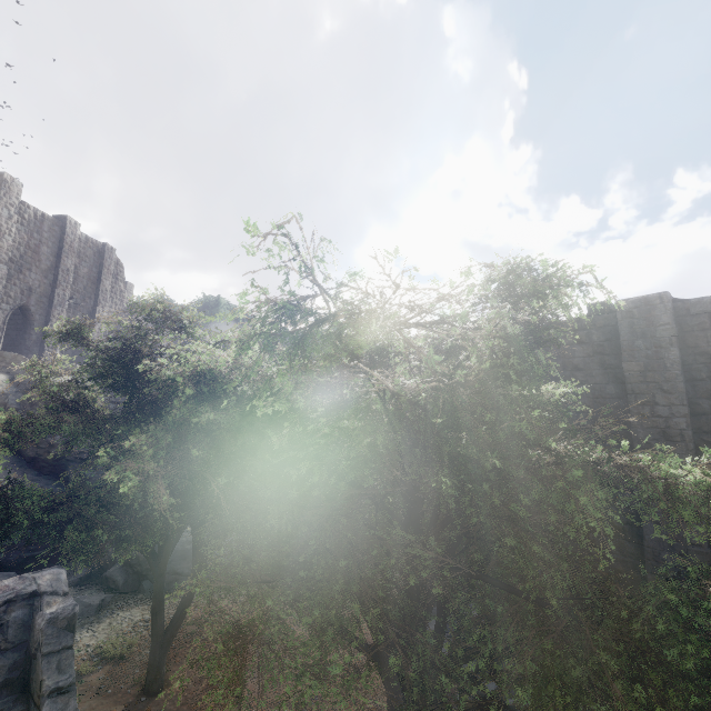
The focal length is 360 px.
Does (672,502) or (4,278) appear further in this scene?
(4,278)

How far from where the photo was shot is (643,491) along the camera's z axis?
439cm

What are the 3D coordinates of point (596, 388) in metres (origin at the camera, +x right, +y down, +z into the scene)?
(8.06, 1.10, 11.91)

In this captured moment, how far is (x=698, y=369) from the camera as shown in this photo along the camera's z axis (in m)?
10.0

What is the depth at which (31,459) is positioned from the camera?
57.8 feet

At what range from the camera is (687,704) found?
3.77 metres

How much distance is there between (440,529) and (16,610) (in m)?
5.78

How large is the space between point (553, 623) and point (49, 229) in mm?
36646

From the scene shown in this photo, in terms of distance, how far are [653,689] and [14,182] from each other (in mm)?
36404

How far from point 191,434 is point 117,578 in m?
15.0

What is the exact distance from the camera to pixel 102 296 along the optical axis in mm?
32156

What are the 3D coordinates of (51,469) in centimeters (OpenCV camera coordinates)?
(-1514, 568, 1772)

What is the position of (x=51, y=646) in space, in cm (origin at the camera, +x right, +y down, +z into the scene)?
(-239, 229, 280)

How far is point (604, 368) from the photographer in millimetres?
11781

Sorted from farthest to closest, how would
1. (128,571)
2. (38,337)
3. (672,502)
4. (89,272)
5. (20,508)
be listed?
1. (89,272)
2. (38,337)
3. (128,571)
4. (20,508)
5. (672,502)

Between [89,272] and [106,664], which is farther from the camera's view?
[89,272]

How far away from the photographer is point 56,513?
8.08 m

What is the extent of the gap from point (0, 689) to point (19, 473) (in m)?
19.8

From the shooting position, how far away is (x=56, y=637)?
9.37 ft

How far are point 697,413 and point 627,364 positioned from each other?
6.74 ft

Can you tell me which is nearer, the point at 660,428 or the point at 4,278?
the point at 660,428

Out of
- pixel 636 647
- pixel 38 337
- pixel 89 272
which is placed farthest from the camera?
pixel 89 272

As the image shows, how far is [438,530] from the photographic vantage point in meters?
6.55
